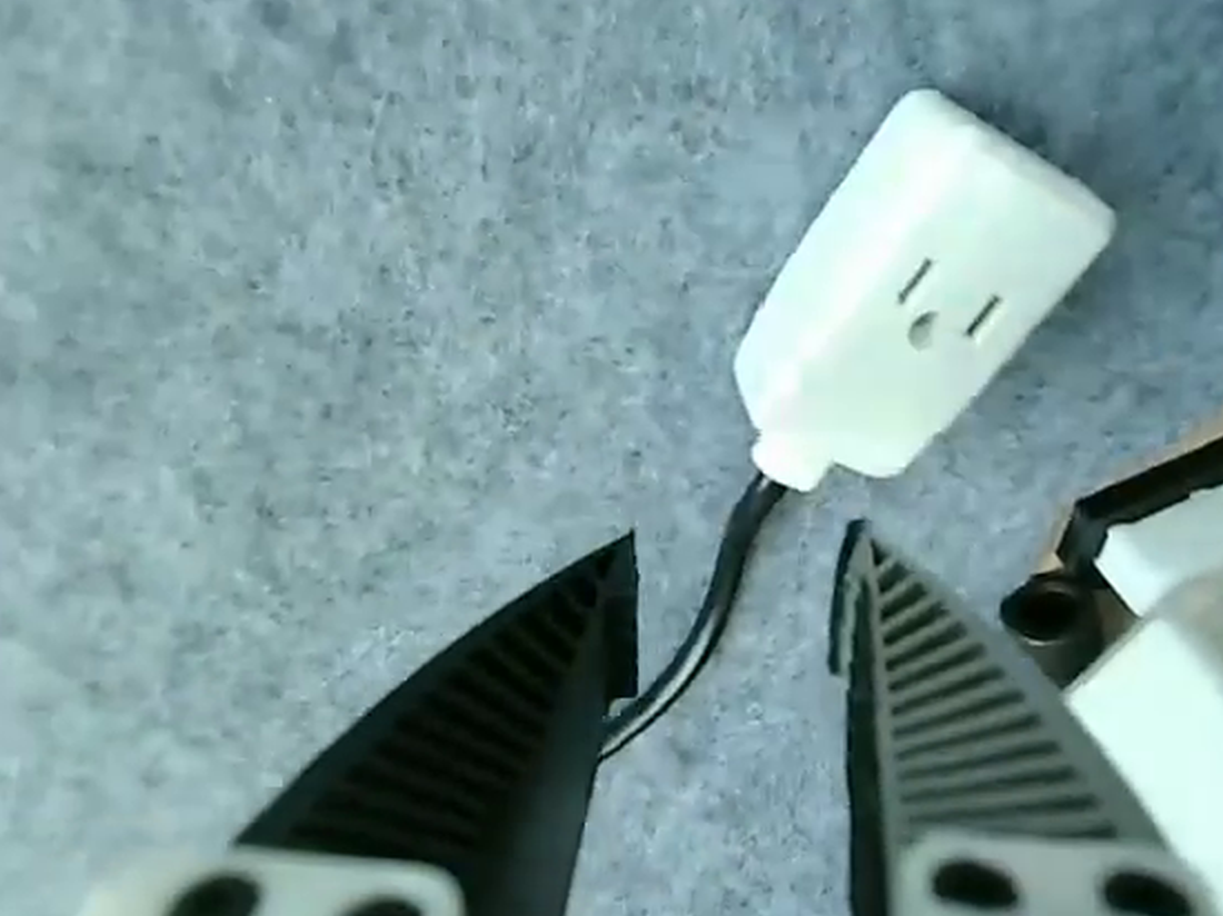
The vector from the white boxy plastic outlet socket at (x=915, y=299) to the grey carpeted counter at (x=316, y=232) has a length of 8cm.
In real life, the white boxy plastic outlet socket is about 6cm long.
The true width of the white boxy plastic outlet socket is 3cm.
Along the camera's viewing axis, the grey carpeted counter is 13cm out.
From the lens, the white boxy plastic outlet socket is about 13cm away.
